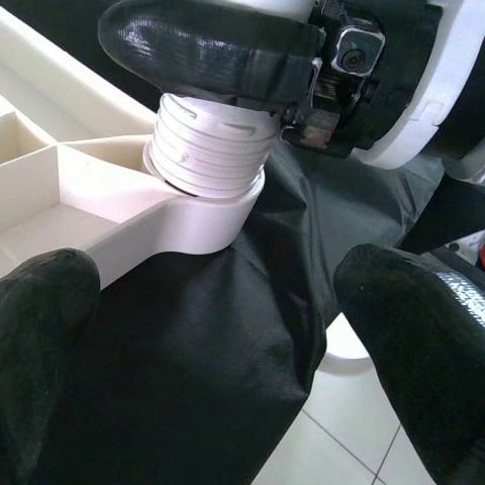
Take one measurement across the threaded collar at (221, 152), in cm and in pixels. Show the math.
True size ≈ 4.8 cm
Edges: (151, 138), (264, 161)
Size in pixels = √((264 - 151)² + (161 - 138)²) = 115 px
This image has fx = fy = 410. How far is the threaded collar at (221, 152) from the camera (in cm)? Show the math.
Depth = focal length · true size / size in pixels = 410 · 4.8 / 115 = 17.1 cm
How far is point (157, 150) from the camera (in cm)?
17.3
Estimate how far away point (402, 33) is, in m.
0.10
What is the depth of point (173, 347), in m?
0.18
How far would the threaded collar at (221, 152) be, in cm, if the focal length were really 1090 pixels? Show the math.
Depth = focal length · true size / size in pixels = 1090 · 4.8 / 115 = 45.5 cm
